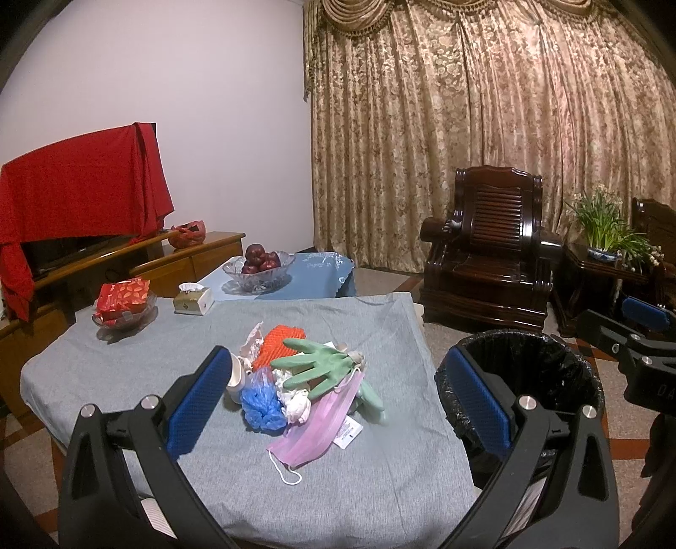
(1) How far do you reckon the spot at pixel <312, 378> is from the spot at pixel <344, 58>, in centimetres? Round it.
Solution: 300 cm.
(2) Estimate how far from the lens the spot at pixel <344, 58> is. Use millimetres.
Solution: 2032 mm.
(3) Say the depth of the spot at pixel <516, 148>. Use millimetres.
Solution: 1495 mm.
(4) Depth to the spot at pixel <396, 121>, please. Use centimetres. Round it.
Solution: 204 cm.
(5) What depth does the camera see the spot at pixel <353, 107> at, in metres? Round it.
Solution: 2.19 m.
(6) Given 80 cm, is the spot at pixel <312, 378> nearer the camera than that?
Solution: Yep.
